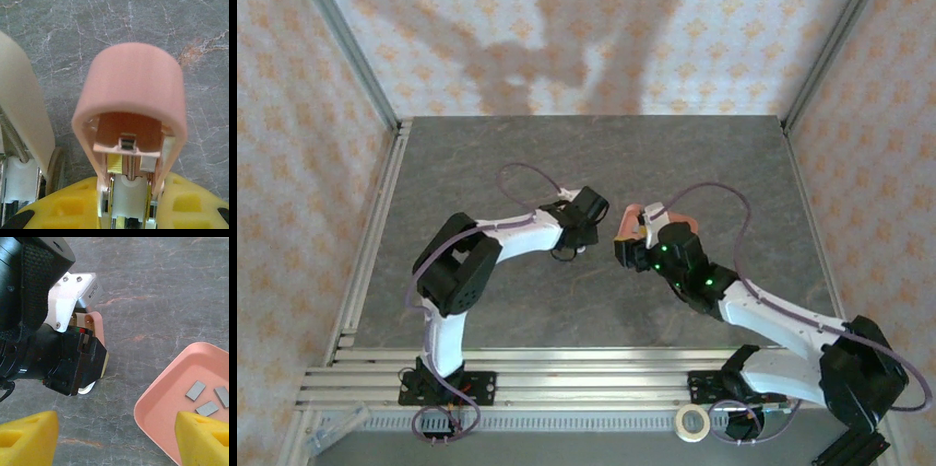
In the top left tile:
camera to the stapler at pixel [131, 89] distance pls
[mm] 47 millimeters
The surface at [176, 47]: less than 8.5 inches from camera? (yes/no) Yes
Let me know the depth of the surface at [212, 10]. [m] 0.114 meters
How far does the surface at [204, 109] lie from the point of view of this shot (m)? 0.110 meters
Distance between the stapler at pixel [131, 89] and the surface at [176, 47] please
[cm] 7.9 centimeters
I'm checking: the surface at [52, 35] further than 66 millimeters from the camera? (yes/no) Yes
